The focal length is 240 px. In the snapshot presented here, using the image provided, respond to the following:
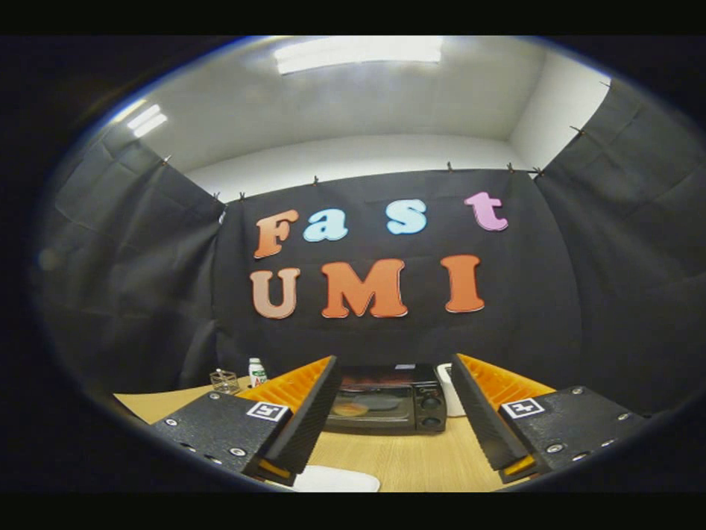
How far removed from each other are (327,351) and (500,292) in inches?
31.44

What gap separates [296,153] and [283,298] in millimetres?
1859

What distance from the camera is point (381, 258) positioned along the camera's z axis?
1048 mm

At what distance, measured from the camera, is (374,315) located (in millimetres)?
987

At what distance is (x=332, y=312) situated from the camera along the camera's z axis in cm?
103.5

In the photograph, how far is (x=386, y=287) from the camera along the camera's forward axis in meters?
1.004

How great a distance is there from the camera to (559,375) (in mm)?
640

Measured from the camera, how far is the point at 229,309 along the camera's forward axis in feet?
3.871

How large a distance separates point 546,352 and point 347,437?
0.872 m

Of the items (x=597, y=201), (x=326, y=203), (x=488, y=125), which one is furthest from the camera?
(x=488, y=125)

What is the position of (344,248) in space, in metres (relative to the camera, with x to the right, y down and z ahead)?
(-0.039, -0.087, 1.108)

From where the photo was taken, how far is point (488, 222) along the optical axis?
97.6 centimetres

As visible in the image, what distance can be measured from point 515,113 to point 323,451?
9.739 feet

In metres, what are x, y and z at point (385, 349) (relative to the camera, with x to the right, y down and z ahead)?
(0.125, 0.397, 0.937)

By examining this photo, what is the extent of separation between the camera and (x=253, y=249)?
125.6 cm

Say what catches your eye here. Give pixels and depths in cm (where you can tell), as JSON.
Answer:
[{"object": "small clear glass container", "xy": [224, 381]}, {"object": "green cap", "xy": [256, 372], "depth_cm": 69.9}, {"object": "toaster oven", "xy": [385, 399]}]

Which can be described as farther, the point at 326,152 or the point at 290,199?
the point at 326,152

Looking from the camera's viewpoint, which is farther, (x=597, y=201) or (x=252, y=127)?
(x=252, y=127)
